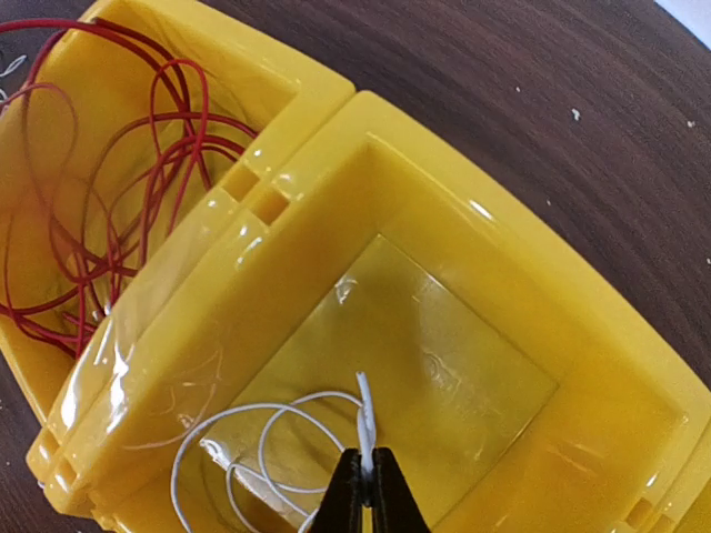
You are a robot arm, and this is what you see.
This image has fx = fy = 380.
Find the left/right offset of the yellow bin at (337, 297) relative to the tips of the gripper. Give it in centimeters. 1.1 to the left
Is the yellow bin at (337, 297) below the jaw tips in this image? no
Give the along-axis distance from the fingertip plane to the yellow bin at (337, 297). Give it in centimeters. 6.8
